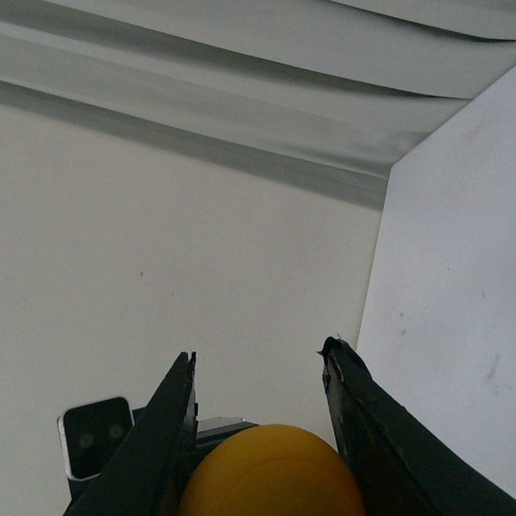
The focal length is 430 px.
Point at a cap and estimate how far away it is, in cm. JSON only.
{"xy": [271, 473], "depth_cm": 7.2}
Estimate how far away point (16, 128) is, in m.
0.82
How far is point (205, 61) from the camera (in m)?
0.59
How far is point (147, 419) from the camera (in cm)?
7.4
